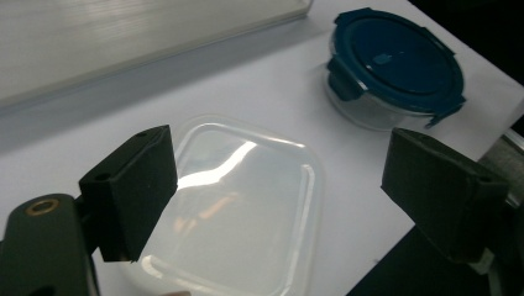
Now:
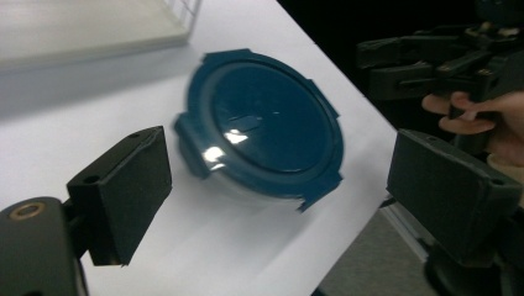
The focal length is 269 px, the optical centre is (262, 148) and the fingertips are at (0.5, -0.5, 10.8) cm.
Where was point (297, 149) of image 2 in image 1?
[423, 78]
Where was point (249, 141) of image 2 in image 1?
[385, 71]
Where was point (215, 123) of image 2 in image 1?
[358, 60]
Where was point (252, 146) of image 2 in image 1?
[389, 75]
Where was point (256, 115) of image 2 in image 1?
[387, 54]
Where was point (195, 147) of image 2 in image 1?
[350, 75]
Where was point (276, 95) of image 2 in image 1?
[398, 40]
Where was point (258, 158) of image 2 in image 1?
[395, 83]
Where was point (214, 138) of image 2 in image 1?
[360, 70]
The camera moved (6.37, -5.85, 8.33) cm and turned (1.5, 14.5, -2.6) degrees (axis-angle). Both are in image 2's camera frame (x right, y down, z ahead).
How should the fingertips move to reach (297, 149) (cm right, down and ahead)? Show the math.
In image 1: (423, 78)
Lens distortion: small
Corrected for the turn = (423, 78) rotated by (-1.5, -14.5, 2.6) degrees = (343, 98)
Shift in y = 98 - 149 = -51 px
Pixels from centre = 98 - 148 = -50 px
Depth = (focal length * move down - pixels from centre * move ahead) / shift = (269 * (-5.85) - (-50) * 8.33) / (-51) = (-1573.65 - (-416.5)) / (-51) = -1157.15 / (-51) = 22.7 cm
Right of the camera = (x - centre x) * depth / focal length = (297 - 262) * 22.7 / 269 = 3.0 cm
Down from the camera = (y - centre y) * depth / focal length = (149 - 148) * 22.7 / 269 = 0.1 cm
Offset = (right, down, depth) - fingertips = (3.0, 0.1, 22.7) - (0.5, -0.5, 10.8) = (2.5, 0.6, 11.9) cm
Between the fingers? no
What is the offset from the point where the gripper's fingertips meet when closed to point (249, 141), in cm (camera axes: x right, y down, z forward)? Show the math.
In image 1: (385, 71)
Lens distortion: small
Corrected for the turn = (385, 71) rotated by (-1.5, -14.5, 2.6) degrees = (312, 88)
Shift in x = 312 - 249 = 63 px
Pixels from centre = 312 - 262 = 50 px
Depth = (focal length * move right - pixels from centre * move ahead) / shift = (269 * 6.37 - 50 * 8.33) / 63 = (1713.53 - 416.5) / 63 = 1297.03 / 63 = 20.6 cm
Right of the camera = (x - centre x) * depth / focal length = (249 - 262) * 20.6 / 269 = -1.0 cm
Down from the camera = (y - centre y) * depth / focal length = (141 - 148) * 20.6 / 269 = -0.5 cm
Offset = (right, down, depth) - fingertips = (-1.0, -0.5, 20.6) - (0.5, -0.5, 10.8) = (-1.5, 0.0, 9.8) cm
Between the fingers? no
